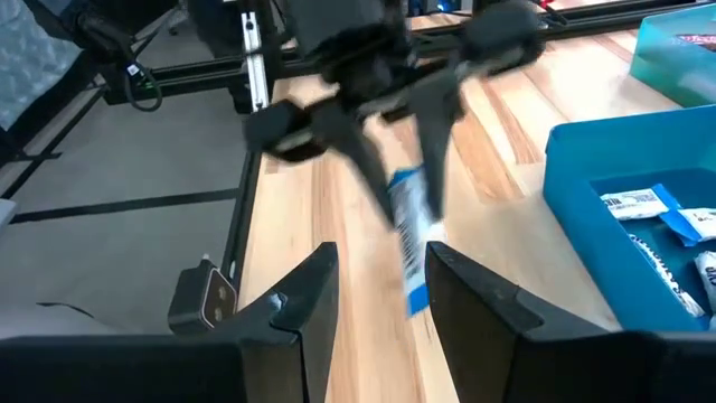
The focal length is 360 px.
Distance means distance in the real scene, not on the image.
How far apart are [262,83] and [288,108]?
328 millimetres

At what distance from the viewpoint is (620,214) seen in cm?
30.9

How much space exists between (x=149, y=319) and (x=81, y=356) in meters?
1.471

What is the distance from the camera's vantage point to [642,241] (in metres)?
0.303

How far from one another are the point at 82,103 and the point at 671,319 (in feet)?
10.671

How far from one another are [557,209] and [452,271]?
28.9 centimetres

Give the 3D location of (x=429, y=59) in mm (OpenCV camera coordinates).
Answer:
(116, -225, 584)

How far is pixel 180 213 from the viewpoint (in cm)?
164.0

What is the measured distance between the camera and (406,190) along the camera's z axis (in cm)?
21.7

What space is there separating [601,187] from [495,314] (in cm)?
35.7

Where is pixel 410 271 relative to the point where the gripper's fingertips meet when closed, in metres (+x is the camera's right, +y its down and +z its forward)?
(0.017, 0.019, 0.082)

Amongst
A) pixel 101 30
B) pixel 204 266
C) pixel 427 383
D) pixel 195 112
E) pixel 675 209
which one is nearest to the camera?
pixel 427 383

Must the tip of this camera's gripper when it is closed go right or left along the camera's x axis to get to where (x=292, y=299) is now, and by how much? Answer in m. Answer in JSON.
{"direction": "left", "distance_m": 0.023}

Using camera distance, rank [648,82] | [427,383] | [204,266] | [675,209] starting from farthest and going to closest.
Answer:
[648,82]
[675,209]
[204,266]
[427,383]

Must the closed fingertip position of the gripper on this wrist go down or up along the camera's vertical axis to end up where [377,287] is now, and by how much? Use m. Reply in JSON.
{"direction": "down", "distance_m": 0.053}

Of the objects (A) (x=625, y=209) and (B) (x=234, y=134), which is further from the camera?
(B) (x=234, y=134)

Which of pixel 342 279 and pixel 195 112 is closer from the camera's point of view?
pixel 342 279

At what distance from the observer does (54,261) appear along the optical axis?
151.6 centimetres

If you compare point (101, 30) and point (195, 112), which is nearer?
point (101, 30)

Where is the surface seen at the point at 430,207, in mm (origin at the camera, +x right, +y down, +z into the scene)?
(42, 4, 207)

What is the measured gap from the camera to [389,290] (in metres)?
0.299

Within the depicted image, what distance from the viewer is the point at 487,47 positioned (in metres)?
0.189

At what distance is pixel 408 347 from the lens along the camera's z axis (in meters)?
0.264

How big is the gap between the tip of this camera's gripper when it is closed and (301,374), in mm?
53

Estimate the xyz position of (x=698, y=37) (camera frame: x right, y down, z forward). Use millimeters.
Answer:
(410, -195, 433)

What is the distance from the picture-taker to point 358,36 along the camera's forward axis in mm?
192

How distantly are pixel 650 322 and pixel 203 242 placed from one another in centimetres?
151.5
